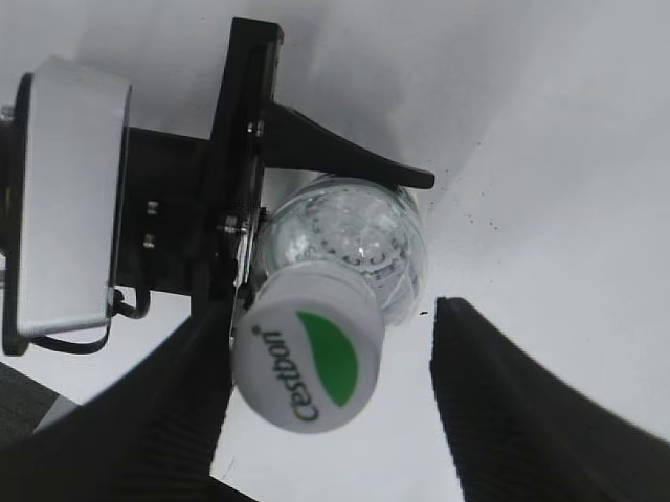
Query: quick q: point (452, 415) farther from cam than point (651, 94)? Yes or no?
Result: no
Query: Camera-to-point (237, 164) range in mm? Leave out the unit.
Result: 204
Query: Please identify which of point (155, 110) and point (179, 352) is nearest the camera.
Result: point (179, 352)
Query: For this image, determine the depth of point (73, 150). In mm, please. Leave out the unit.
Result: 133
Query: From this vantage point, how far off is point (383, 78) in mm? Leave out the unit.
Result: 261
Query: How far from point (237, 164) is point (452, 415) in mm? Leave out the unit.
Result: 134
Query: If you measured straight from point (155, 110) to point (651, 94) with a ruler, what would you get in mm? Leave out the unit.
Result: 250
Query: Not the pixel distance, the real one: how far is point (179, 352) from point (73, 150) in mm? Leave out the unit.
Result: 71
